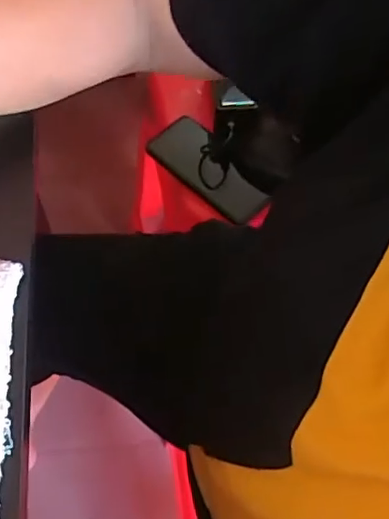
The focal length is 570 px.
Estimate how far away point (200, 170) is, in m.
0.701
